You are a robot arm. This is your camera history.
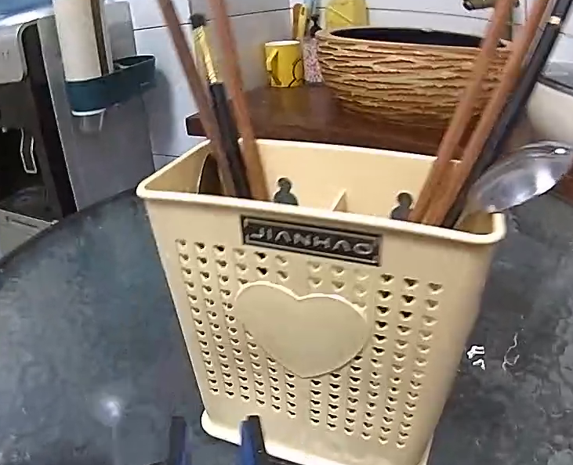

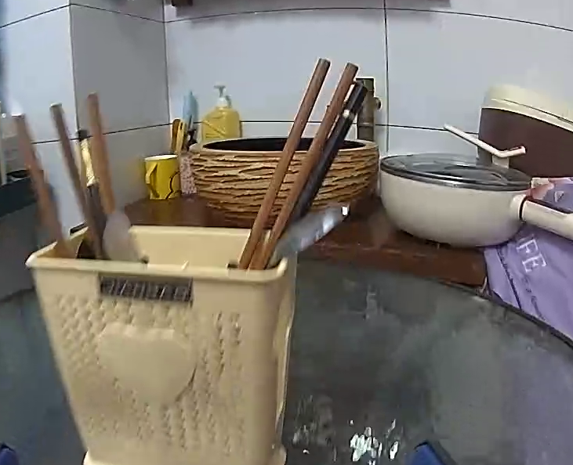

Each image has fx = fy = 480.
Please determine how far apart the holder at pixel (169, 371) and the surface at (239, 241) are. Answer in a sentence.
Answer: The actual distance between the holder at pixel (169, 371) and the surface at (239, 241) is close to 87 millimeters.
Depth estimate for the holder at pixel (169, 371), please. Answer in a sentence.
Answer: Relative to the camera, the holder at pixel (169, 371) sits at a depth of 235 millimeters.
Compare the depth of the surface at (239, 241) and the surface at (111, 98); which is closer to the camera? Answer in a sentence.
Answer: Of the surface at (239, 241) and the surface at (111, 98), the lower depth value goes to the surface at (239, 241).
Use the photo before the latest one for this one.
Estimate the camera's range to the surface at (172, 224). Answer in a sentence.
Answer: In camera coordinates, the surface at (172, 224) has a depth of 196 millimeters.
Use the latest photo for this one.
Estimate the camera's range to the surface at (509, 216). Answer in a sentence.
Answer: Seen from the camera, the surface at (509, 216) lies at a depth of 730 millimeters.
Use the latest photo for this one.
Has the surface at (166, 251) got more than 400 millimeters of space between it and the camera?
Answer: No
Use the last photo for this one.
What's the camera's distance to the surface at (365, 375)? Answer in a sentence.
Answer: The surface at (365, 375) appears at a camera distance of 416 millimeters.
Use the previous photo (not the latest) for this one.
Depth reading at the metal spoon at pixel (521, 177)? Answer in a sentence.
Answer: The range from the camera to the metal spoon at pixel (521, 177) is 170 millimeters.
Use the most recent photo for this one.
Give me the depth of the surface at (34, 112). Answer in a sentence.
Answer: Measured from the camera, the surface at (34, 112) is 949 millimeters away.
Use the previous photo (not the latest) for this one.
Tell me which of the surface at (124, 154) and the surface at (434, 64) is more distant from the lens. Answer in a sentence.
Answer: Of the surface at (124, 154) and the surface at (434, 64), the camera is farther from the surface at (124, 154).
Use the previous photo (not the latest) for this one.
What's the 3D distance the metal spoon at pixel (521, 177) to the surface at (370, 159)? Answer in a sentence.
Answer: The metal spoon at pixel (521, 177) and the surface at (370, 159) are 75 millimeters apart.
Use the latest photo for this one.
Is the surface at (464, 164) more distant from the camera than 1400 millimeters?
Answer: No
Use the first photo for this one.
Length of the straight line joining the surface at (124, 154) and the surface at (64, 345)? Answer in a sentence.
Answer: Taking depth into account, the surface at (124, 154) and the surface at (64, 345) are 732 millimeters apart.
